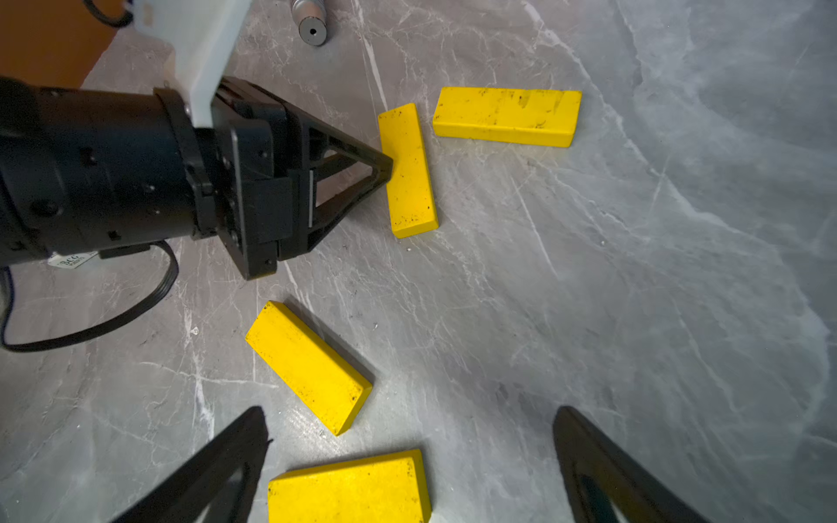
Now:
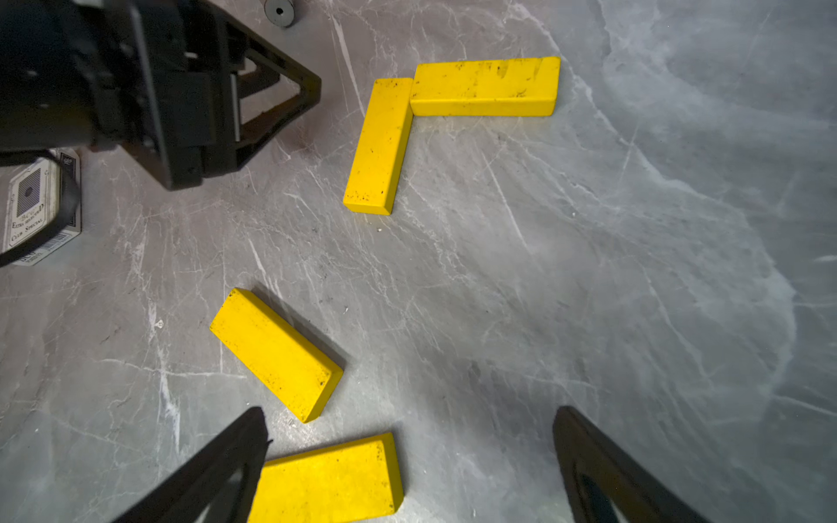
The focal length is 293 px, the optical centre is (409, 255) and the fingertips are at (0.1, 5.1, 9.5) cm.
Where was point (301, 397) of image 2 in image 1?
[334, 411]
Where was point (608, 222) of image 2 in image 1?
[637, 252]
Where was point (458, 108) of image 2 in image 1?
[479, 133]
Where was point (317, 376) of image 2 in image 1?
[349, 391]
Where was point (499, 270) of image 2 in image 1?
[528, 295]
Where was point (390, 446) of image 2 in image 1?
[419, 463]
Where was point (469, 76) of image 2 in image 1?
[491, 103]
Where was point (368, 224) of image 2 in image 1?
[397, 243]
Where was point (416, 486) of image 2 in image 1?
[443, 502]
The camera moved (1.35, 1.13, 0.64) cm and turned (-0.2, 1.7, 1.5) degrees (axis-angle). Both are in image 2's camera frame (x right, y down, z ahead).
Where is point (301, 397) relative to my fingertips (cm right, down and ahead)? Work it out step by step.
Match in image 1: (334, 411)
Lens distortion: small
Without the rotation = (334, 411) rotated by (0.2, -1.7, -1.5) degrees = (329, 413)
Shift in x = 329 − 301 = 28 px
Pixels from centre = 329 − 409 = -80 px
Depth = (focal length × move right − pixels from centre × move ahead) / shift = (293 × 1.35 − (-80) × 0.64) / 28 = (395.55 − (-51.2)) / 28 = 446.75 / 28 = 16.0 cm
Right of the camera ≈ -5.9 cm
Down from the camera ≈ 7.3 cm
From the fingertips = (right, down, depth) − fingertips = (-5.9, 7.3, 16.0) − (0.1, 5.1, 9.5) = (-6.0, 2.2, 6.5) cm
Is that point where the fingertips would close? no
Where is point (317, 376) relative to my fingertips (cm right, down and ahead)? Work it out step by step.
Match in image 1: (349, 391)
Lens distortion: small
Without the rotation = (349, 391) rotated by (0.2, -1.7, -1.5) degrees = (344, 392)
Shift in x = 344 − 317 = 27 px
Pixels from centre = 344 − 409 = -65 px
Depth = (focal length × move right − pixels from centre × move ahead) / shift = (293 × 1.35 − (-65) × 0.64) / 27 = (395.55 − (-41.6)) / 27 = 437.15 / 27 = 16.2 cm
Right of the camera ≈ -5.1 cm
Down from the camera ≈ 6.3 cm
From the fingertips = (right, down, depth) − fingertips = (-5.1, 6.3, 16.2) − (0.1, 5.1, 9.5) = (-5.2, 1.2, 6.7) cm
Is that point where the fingertips would close? no
